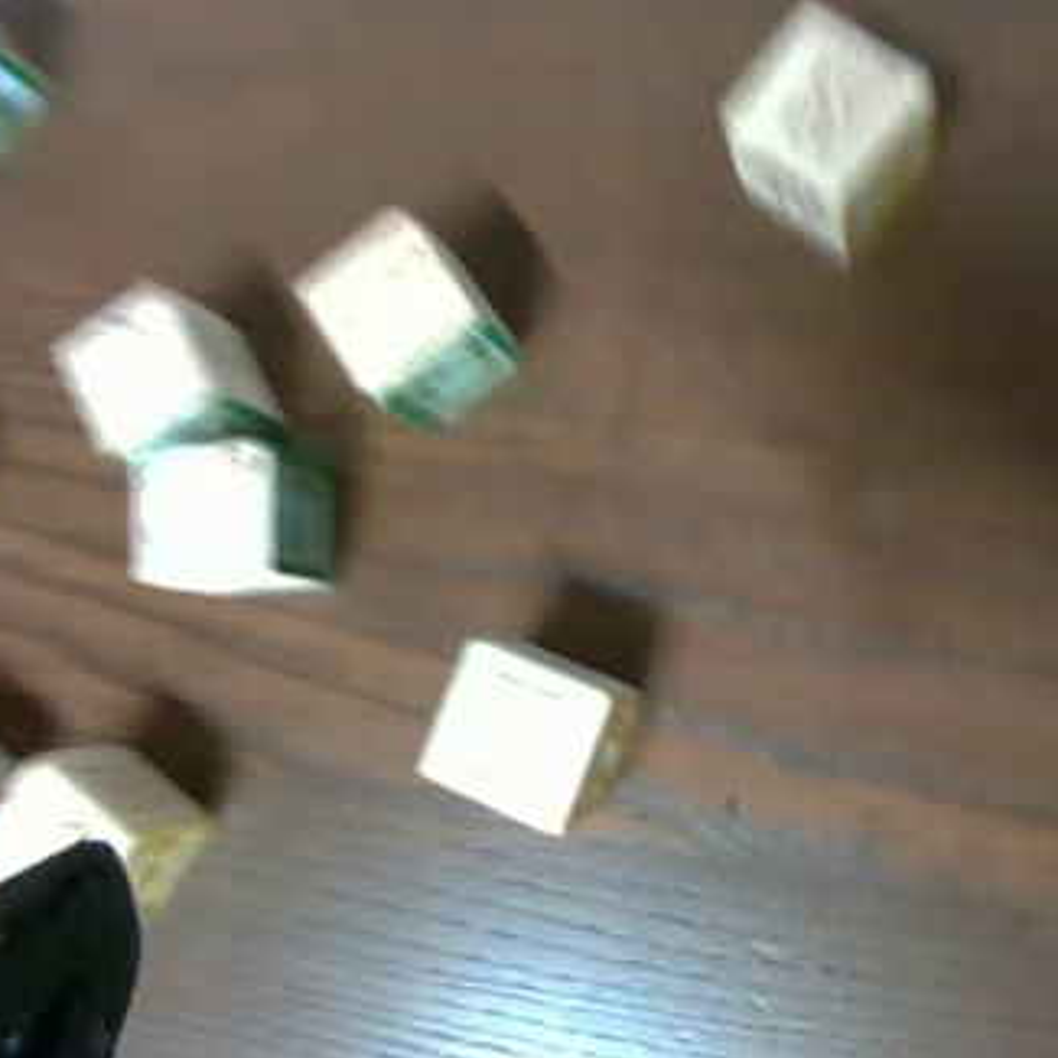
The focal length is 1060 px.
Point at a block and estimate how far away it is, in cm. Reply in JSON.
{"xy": [831, 99], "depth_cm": 20.7}
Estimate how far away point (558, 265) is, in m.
0.248
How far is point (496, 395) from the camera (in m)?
0.247
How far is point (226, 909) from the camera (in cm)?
24.6
